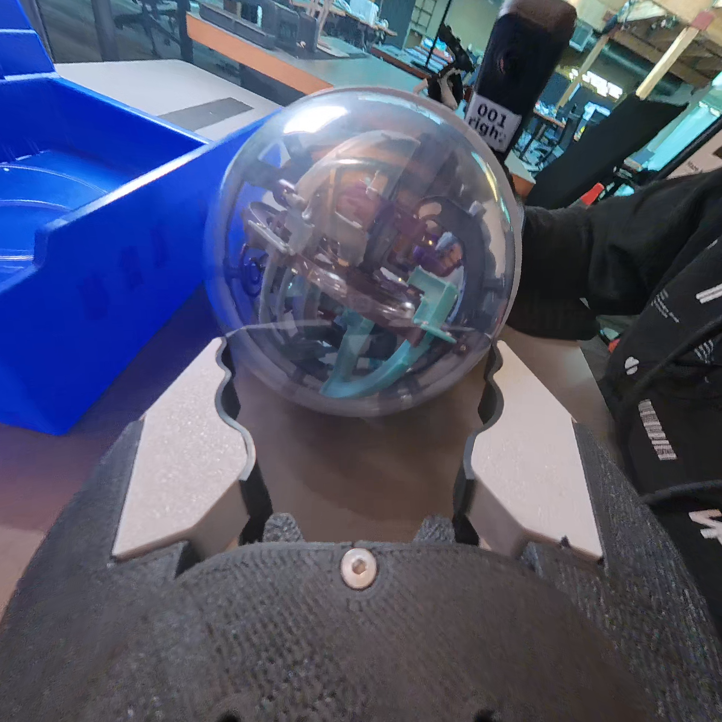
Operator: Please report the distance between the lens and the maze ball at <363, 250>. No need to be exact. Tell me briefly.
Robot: The depth is 4 in.
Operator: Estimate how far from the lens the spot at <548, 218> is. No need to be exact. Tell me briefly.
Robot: 14 in or so.
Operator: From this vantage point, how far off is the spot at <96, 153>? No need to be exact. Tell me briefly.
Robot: Estimated at 12 in.
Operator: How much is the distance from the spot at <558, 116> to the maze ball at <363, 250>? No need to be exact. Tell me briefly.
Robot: 274 in
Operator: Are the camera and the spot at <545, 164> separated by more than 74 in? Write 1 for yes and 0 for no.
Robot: 1
